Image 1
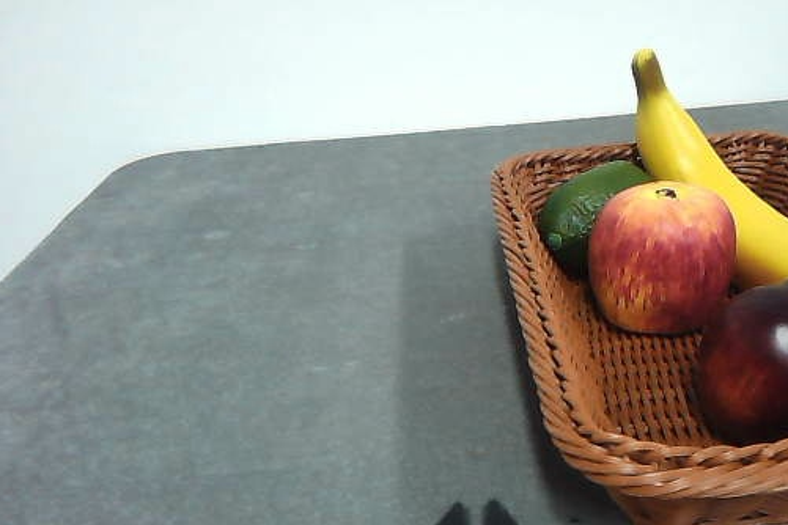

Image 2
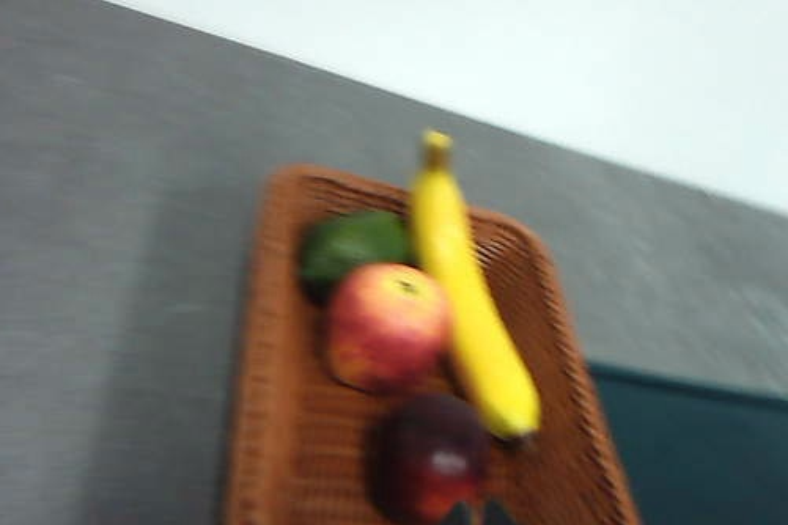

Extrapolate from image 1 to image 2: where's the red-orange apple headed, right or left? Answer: Left.
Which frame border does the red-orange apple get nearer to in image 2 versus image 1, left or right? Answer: Left.
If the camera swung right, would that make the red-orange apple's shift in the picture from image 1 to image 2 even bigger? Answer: Yes.
